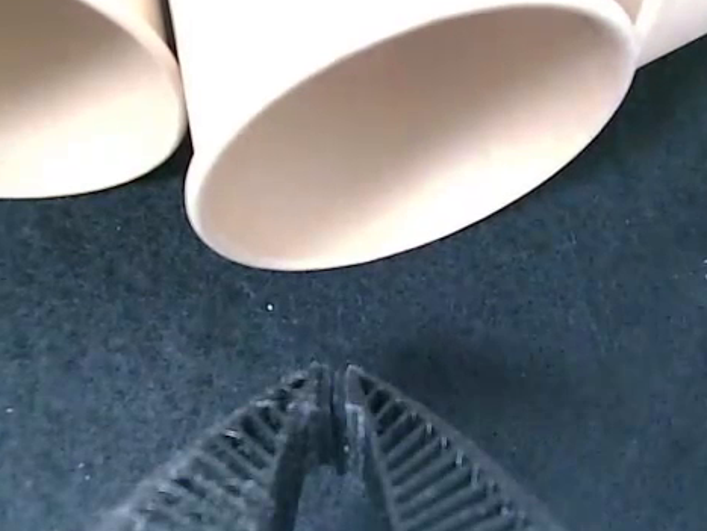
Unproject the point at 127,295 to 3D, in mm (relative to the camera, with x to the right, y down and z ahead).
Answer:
(-48, 7, 149)

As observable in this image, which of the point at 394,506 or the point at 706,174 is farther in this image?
the point at 706,174

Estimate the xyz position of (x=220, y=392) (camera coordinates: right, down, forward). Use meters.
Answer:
(-0.028, 0.026, 0.142)

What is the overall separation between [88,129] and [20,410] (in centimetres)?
6.0

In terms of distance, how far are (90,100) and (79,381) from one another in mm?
58

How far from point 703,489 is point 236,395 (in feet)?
0.330

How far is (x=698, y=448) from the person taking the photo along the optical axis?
0.143 m

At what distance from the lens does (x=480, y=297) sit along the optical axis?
0.490ft

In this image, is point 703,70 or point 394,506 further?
point 703,70

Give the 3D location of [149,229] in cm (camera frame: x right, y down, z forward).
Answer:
(-4.4, -0.8, 14.9)

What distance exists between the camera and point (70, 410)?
144 millimetres

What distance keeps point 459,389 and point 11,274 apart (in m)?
0.098

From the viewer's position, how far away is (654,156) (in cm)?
15.5

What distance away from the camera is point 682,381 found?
0.479 ft

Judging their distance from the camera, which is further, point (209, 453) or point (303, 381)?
point (303, 381)

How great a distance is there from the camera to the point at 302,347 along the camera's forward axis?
0.483 feet

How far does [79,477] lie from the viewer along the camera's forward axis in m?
0.142

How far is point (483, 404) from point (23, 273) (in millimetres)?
102

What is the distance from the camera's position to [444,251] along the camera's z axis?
0.151 meters

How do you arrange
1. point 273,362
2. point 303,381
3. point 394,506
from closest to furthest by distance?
point 394,506 < point 303,381 < point 273,362

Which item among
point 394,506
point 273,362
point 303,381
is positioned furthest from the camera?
point 273,362

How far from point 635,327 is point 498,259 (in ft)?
0.108

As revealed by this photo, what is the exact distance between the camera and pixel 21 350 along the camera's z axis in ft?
0.482
